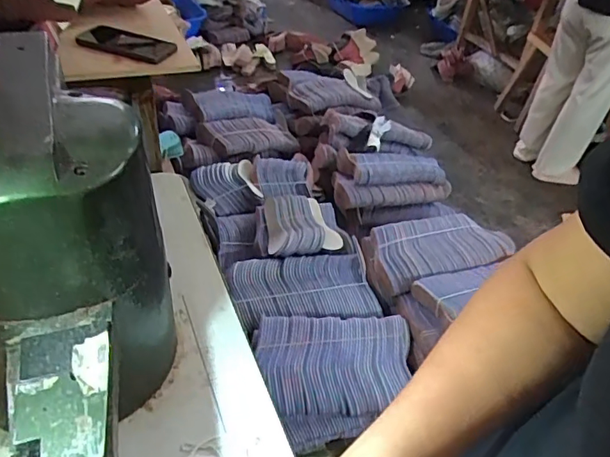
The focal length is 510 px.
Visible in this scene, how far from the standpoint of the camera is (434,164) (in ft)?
6.15

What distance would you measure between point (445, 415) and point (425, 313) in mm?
1049

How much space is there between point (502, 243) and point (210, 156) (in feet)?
3.69

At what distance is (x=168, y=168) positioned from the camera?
141.6cm

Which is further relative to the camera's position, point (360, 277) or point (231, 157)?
point (231, 157)

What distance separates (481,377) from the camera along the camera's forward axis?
0.35 metres

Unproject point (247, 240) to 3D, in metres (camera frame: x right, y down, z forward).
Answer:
(-0.181, 0.039, 1.597)

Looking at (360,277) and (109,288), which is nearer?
(109,288)

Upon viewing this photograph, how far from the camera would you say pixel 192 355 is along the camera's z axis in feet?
2.15

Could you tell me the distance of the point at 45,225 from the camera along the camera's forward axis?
0.41 m

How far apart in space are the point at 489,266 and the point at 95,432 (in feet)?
4.29

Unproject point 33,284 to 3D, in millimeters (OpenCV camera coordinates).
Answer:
(-232, 48, 435)

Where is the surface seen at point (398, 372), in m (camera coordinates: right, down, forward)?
(0.235, 0.361, 1.278)

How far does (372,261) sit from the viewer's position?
1.51 m

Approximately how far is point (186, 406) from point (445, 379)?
36.3 centimetres

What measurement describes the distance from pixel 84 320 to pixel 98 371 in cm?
6.1

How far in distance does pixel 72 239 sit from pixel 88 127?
10.6cm

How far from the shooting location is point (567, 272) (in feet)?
1.15

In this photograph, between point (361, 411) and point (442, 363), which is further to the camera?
point (361, 411)

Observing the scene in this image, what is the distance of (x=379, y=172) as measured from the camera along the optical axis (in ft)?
5.72

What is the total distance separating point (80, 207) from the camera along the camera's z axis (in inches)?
16.26

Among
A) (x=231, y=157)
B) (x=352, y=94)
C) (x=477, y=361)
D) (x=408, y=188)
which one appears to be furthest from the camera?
(x=352, y=94)

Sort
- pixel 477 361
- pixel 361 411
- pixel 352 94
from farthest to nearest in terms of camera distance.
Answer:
1. pixel 352 94
2. pixel 361 411
3. pixel 477 361
